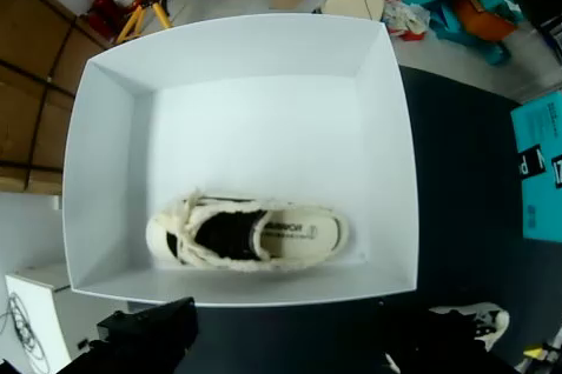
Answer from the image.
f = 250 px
A box must be placed so both the insole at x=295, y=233 and the shoe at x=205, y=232 are to its right in the image. Which one should it sit just beside, the shoe or the insole?
the shoe
With x increasing toward the image's left edge, which of the insole or the shoe has the smaller x?
the insole
